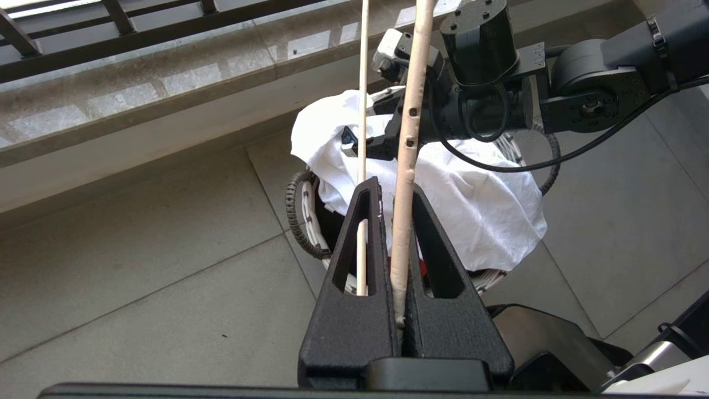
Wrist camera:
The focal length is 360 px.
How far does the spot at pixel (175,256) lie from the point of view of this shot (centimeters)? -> 80 cm
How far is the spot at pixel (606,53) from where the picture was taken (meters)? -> 0.29 m
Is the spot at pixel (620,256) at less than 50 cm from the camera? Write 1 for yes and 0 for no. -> 0
